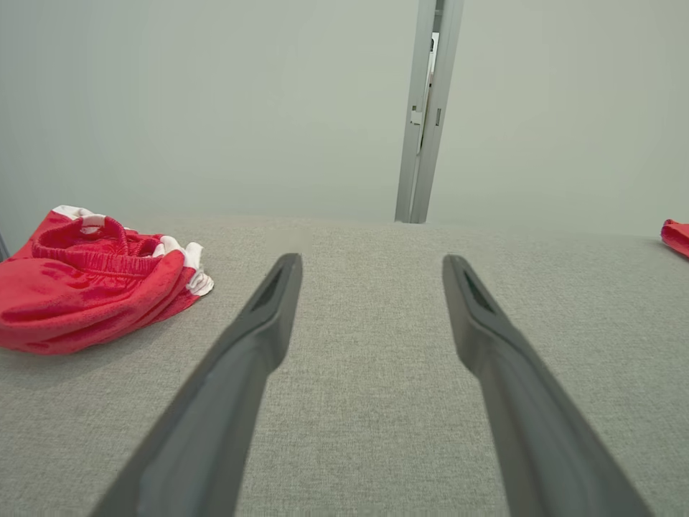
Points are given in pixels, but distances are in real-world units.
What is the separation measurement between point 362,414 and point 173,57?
0.755 metres

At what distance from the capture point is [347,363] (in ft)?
0.898

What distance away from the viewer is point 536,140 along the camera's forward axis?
0.746 m

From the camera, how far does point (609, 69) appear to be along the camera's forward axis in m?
0.670

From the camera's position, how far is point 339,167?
0.789m

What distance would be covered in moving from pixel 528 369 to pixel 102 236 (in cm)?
39.5

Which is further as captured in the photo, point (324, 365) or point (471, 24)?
point (471, 24)

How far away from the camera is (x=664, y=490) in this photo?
0.202m

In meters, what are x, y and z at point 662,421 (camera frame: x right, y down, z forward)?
(0.230, 0.118, 0.237)

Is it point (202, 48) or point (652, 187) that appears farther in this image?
point (652, 187)

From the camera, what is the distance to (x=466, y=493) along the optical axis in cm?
20.2

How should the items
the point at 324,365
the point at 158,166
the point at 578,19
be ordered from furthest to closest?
the point at 158,166, the point at 578,19, the point at 324,365

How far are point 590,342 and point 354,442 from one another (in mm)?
226

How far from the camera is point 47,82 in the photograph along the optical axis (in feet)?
2.308

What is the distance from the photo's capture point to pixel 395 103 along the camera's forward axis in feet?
2.353

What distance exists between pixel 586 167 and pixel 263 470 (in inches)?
35.33

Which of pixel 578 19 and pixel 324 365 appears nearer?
pixel 324 365

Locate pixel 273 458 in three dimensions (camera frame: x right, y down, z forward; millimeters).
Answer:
(-43, 122, 216)

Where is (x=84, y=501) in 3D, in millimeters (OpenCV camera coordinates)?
(-144, 135, 194)

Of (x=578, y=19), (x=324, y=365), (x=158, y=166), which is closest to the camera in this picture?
(x=324, y=365)

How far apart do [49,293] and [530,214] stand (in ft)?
2.950

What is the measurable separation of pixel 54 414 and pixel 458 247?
417mm

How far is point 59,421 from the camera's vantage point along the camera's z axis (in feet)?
0.755
